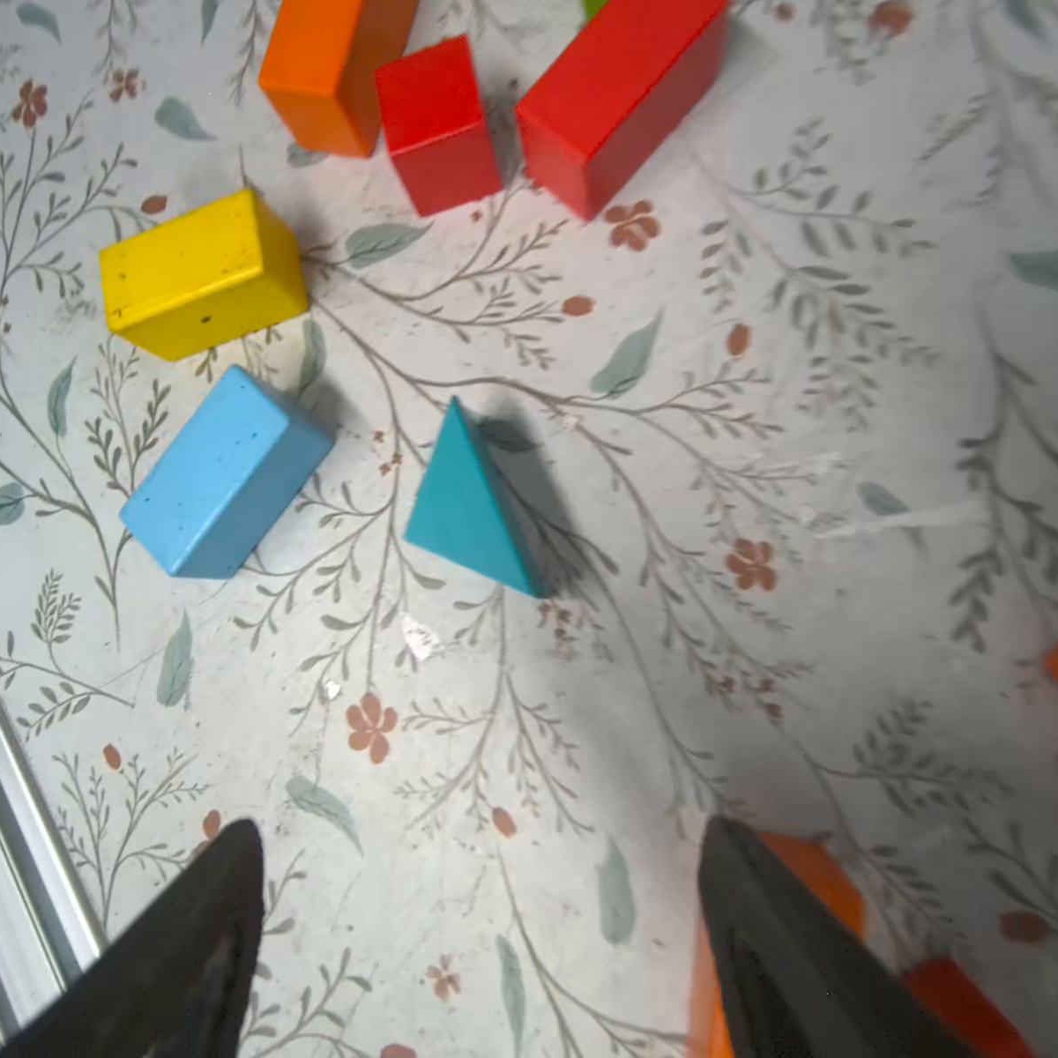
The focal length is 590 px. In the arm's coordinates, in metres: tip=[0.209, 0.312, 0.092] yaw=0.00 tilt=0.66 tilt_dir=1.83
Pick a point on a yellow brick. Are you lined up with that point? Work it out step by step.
Yellow brick: pixel (202, 280)
Where the gripper would land if lowered vertically: (546, 755)
Error right in the image ≈ -0.102 m
Error up in the image ≈ 0.131 m
Image right, in the arm's axes = (cos(yaw), sin(yaw)) = (cos(0.00), sin(0.00)) = (1.000, 0.000)
Image up, in the arm's axes = (-sin(yaw), cos(yaw)) = (0.000, 1.000)
Move = error right × image right + error up × image up = -0.102 × (1.000, 0.000) + 0.131 × (0.000, 1.000) = (-0.102, 0.131) m
Target = tip + move = (0.209, 0.312) + (-0.102, 0.131) = (0.107, 0.443) m
Length of the move = √((-0.102)² + 0.131²) = 0.166 m
Lined up (within 0.02 m)? 0.166 ≥ 0.02, so no
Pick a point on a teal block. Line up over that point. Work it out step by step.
Teal block: pixel (460, 526)
Where the gripper would land if lowered vertically: (546, 755)
Error right in the image ≈ -0.019 m
Error up in the image ≈ 0.058 m
Image right, in the arm's axes = (cos(yaw), sin(yaw)) = (cos(0.00), sin(0.00)) = (1.000, 0.000)
Image up, in the arm's axes = (-sin(yaw), cos(yaw)) = (0.000, 1.000)
Move = error right × image right + error up × image up = -0.019 × (1.000, 0.000) + 0.058 × (0.000, 1.000) = (-0.019, 0.058) m
Target = tip + move = (0.209, 0.312) + (-0.019, 0.058) = (0.190, 0.370) m
Length of the move = √((-0.019)² + 0.058²) = 0.061 m
Lined up already (within 0.02 m)? 0.061 ≥ 0.02, so no
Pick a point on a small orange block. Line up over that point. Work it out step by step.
Small orange block: pixel (337, 38)
Where the gripper would land if lowered vertically: (546, 755)
Error right in the image ≈ -0.060 m
Error up in the image ≈ 0.202 m
Image right, in the arm's axes = (cos(yaw), sin(yaw)) = (cos(0.00), sin(0.00)) = (1.000, 0.000)
Image up, in the arm's axes = (-sin(yaw), cos(yaw)) = (0.000, 1.000)
Move = error right × image right + error up × image up = -0.060 × (1.000, 0.000) + 0.202 × (0.000, 1.000) = (-0.060, 0.202) m
Target = tip + move = (0.209, 0.312) + (-0.060, 0.202) = (0.149, 0.514) m
Length of the move = √((-0.060)² + 0.202²) = 0.211 m
Lined up already (within 0.02 m)? 0.211 ≥ 0.02, so no
